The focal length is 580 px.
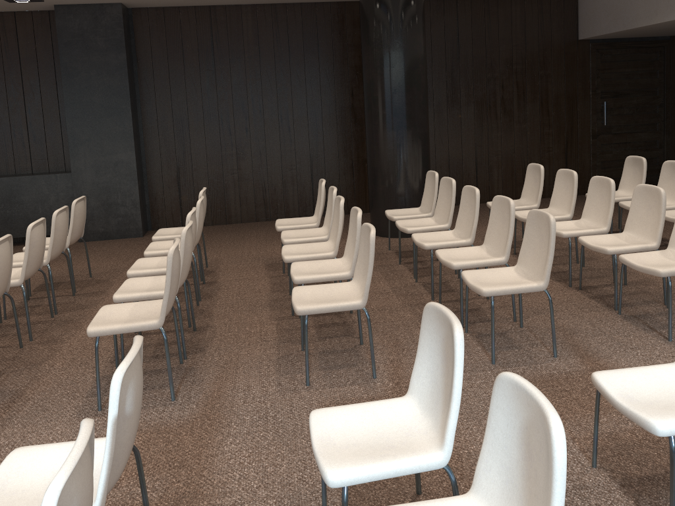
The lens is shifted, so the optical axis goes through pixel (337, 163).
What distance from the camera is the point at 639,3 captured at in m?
7.56

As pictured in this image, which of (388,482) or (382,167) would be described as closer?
(388,482)

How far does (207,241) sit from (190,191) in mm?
1174

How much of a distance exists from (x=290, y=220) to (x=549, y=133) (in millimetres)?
4930

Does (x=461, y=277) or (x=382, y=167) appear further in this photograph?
(x=382, y=167)

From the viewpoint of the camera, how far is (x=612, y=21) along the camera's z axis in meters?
8.14

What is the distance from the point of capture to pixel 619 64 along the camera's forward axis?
9.17 meters

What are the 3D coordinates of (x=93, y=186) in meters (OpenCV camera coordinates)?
(-3.29, 0.30, 7.78)

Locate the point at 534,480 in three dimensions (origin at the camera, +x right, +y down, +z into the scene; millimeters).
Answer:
(525, 843, 1536)

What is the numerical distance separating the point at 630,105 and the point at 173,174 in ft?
23.7

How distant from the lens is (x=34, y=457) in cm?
211

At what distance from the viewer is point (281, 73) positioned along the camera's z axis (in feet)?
27.5

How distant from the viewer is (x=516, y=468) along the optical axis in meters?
1.63

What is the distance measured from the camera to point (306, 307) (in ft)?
11.5

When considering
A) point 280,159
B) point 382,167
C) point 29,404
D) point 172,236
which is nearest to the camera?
point 29,404

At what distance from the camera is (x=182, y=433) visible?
3.06m

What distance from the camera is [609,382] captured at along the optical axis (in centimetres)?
241

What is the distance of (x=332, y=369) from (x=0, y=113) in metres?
6.53

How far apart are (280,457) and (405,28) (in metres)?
5.14

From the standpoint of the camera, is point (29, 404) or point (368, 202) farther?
point (368, 202)

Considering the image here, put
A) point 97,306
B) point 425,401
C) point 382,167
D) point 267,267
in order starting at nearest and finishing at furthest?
point 425,401 → point 97,306 → point 267,267 → point 382,167

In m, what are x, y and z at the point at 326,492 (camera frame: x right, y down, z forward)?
(-0.05, 1.44, 2.53)

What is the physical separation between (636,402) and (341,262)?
2.48m
